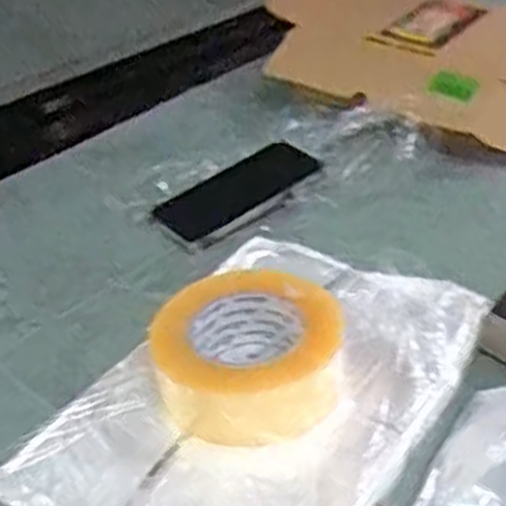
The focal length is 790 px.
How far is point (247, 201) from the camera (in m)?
0.75
